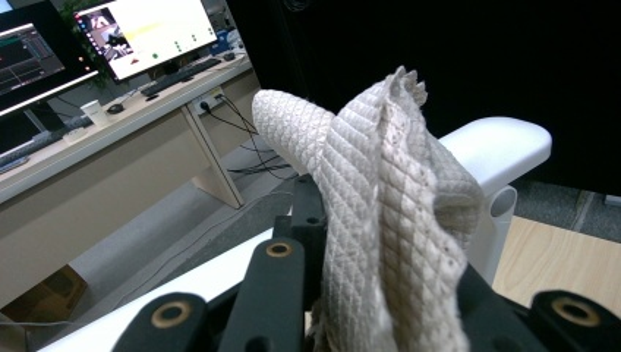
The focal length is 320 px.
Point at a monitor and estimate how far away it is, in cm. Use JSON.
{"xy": [142, 33], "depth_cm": 166.0}
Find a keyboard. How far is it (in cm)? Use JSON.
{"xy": [188, 71], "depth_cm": 173.0}
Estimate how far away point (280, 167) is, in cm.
214.2
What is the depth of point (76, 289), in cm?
168.8
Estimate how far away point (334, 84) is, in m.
1.437
